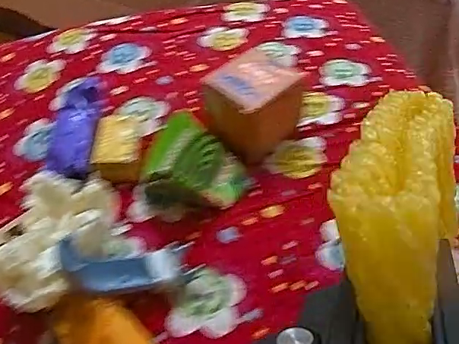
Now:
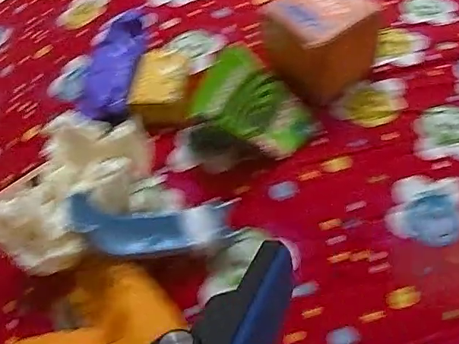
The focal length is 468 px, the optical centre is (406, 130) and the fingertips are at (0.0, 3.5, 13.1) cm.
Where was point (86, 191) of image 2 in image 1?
[67, 238]
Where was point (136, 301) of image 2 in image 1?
[116, 330]
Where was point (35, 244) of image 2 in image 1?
[22, 285]
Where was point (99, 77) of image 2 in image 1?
[65, 139]
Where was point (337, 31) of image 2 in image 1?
[267, 98]
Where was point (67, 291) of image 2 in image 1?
[51, 325]
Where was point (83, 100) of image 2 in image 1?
[49, 160]
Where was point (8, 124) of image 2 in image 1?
out of view
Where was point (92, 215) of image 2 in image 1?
[74, 258]
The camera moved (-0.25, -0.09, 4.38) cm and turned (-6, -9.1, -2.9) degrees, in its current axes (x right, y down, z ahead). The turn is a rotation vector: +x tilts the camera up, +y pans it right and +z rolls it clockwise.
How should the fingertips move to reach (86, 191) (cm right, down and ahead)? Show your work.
In image 1: (67, 238)
Lens distortion: too large to triangulate
Estimated depth ≈ 14.2 cm
Right of the camera ≈ -11.8 cm
Down from the camera ≈ 2.3 cm
Offset = (right, down, depth) - fingertips = (-11.8, 2.3, 14.2) - (0.0, 3.5, 13.1) = (-11.8, -1.2, 1.1) cm
Would the fingertips close on that exact spot? no
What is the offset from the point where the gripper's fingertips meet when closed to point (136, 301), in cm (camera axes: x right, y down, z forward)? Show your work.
In image 1: (116, 330)
Lens distortion: too large to triangulate
Estimated depth ≈ 13.7 cm
Right of the camera ≈ -9.5 cm
Down from the camera ≈ 6.0 cm
Offset = (right, down, depth) - fingertips = (-9.5, 6.0, 13.7) - (0.0, 3.5, 13.1) = (-9.5, 2.5, 0.6) cm
Would the fingertips close on that exact spot? no
